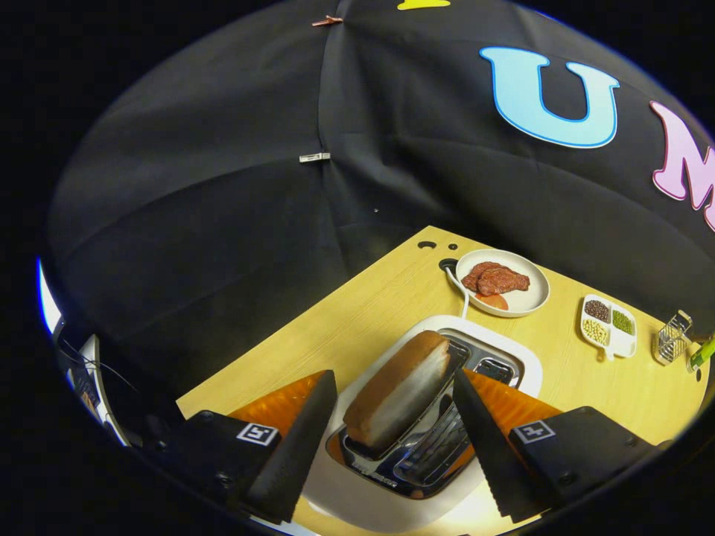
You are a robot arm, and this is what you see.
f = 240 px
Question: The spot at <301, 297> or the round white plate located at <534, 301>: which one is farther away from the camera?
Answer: the spot at <301, 297>

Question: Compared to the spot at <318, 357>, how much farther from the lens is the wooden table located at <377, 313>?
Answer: around 0.072 m

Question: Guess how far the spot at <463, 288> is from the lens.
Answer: around 0.405 m

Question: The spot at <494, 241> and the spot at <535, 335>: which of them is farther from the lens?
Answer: the spot at <494, 241>

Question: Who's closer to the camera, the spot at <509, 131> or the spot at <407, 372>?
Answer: the spot at <407, 372>

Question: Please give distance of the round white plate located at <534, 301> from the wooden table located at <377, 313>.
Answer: around 0.309 m

